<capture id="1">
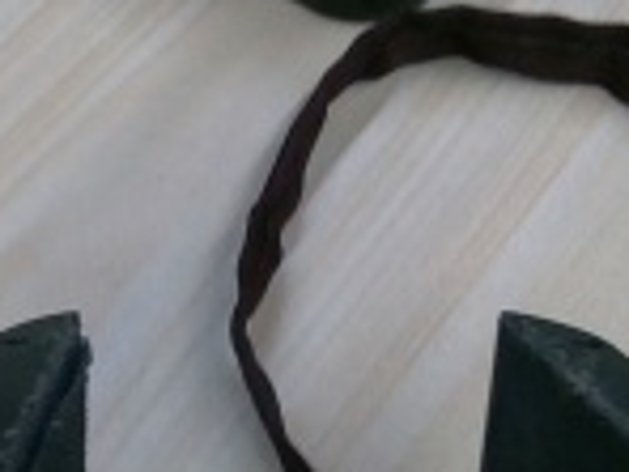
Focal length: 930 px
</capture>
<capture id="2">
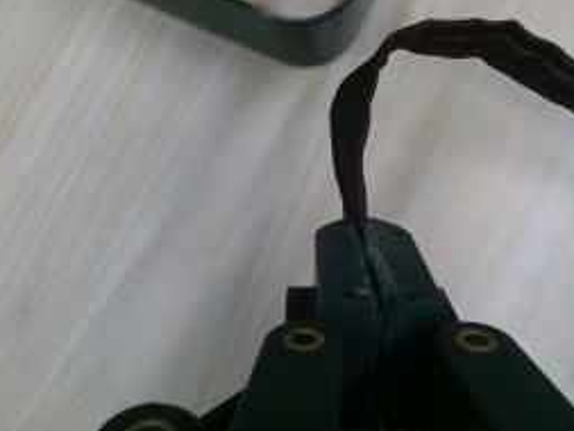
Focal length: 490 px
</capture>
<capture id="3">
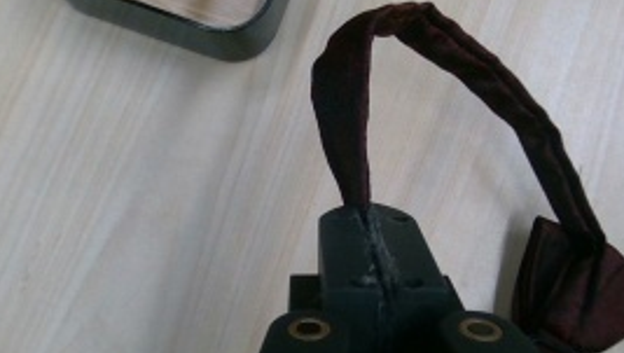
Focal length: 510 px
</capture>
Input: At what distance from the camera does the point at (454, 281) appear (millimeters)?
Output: 200
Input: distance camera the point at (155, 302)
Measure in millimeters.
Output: 199
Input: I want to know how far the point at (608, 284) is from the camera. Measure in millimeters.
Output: 182
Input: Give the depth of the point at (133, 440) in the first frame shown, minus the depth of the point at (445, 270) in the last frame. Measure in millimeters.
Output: -55
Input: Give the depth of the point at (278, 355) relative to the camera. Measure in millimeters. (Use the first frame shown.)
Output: 153
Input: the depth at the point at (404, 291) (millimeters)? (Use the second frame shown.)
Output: 84
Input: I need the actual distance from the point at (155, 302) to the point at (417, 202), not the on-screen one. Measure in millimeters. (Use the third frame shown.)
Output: 112
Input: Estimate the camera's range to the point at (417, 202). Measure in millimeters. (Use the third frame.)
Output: 206
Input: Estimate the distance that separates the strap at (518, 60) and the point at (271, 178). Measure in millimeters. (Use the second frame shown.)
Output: 86
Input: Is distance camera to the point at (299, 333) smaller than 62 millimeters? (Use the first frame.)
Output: no
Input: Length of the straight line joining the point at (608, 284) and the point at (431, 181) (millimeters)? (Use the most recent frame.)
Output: 76
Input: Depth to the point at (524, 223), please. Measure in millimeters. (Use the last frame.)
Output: 204
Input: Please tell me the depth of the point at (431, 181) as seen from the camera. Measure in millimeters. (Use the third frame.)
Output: 207
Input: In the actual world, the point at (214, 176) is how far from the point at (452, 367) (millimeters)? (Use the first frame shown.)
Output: 54
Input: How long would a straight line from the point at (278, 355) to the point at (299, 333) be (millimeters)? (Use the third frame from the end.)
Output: 5
